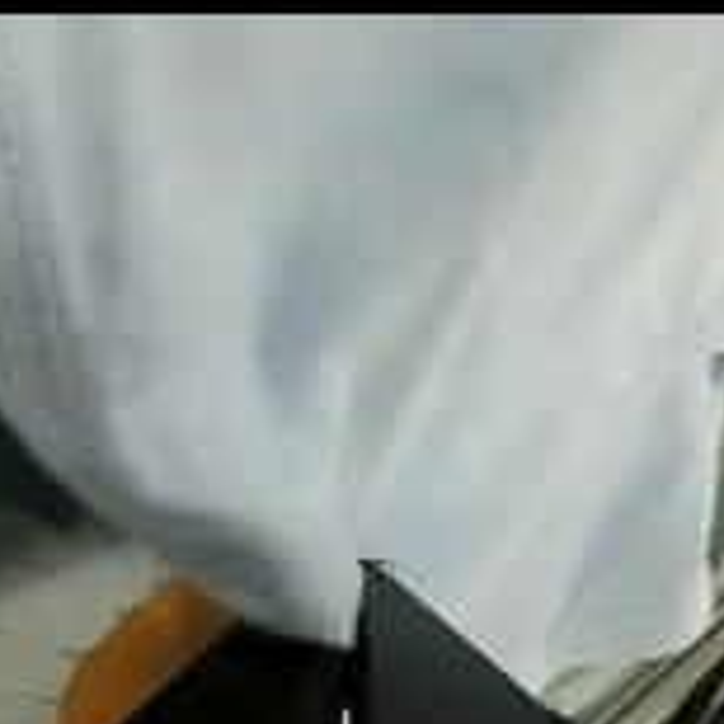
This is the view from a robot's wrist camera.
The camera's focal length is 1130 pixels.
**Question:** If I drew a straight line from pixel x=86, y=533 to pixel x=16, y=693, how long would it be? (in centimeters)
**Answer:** That's roughly 2.8 cm.

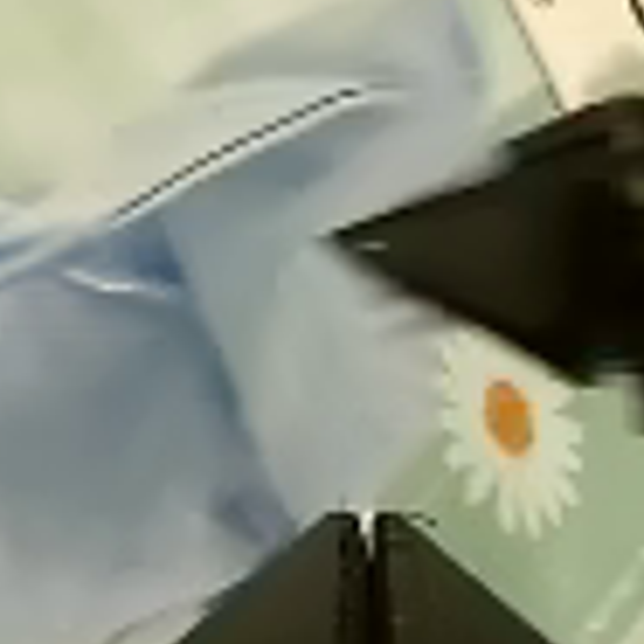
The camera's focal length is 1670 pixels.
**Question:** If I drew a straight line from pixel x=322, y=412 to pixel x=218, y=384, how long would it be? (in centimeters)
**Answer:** That's roughly 6.2 cm.

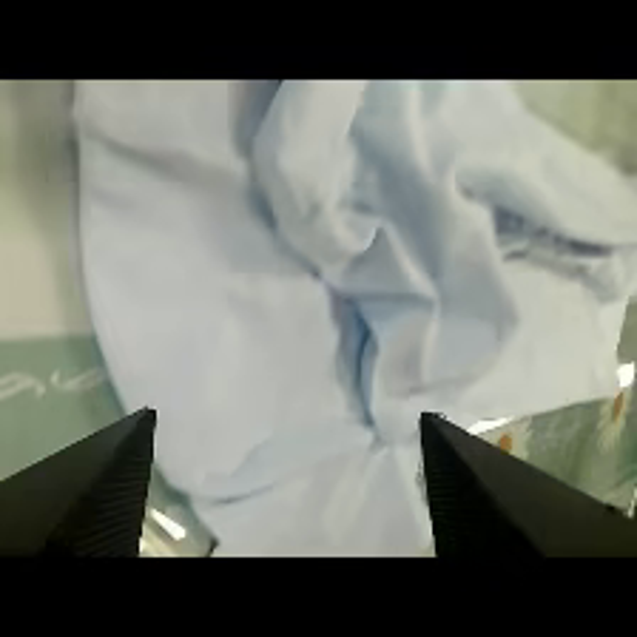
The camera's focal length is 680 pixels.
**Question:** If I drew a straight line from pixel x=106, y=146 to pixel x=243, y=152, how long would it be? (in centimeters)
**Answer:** That's roughly 7.0 cm.

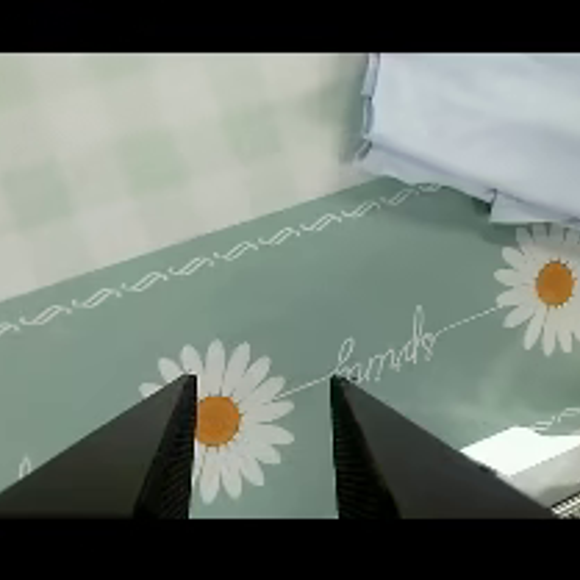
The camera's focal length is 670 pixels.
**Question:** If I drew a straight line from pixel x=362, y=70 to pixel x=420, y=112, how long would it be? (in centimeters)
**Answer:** That's roughly 5.8 cm.

